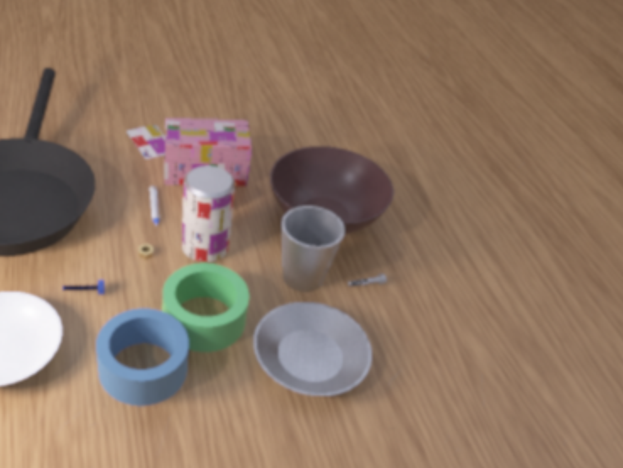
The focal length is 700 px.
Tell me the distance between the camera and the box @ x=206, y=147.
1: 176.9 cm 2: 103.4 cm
2: 103.4 cm
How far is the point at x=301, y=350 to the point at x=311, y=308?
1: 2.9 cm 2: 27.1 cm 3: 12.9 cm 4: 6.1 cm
4: 6.1 cm
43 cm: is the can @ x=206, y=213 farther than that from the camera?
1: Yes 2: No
1: Yes
